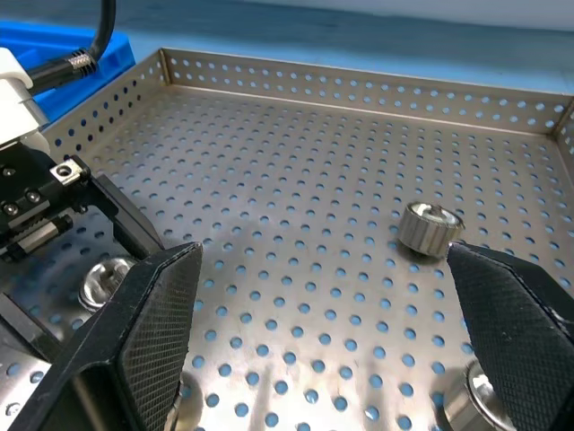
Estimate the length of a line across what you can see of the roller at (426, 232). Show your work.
True span ~ 3.3 cm
Endpoints: (417, 252), (440, 206)
Span in the image = sqrt((440 - 417)**2 + (252 - 206)**2) = 51 px
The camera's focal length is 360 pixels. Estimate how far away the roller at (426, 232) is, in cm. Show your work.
Depth = focal length * true span / span in the image = 360 * 3.3 / 51 = 23.3 cm
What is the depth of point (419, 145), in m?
0.313
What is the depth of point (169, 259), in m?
0.082
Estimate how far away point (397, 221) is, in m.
0.250
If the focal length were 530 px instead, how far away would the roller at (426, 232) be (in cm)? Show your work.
Depth = focal length * true span / span in the image = 530 * 3.3 / 51 = 34.3 cm
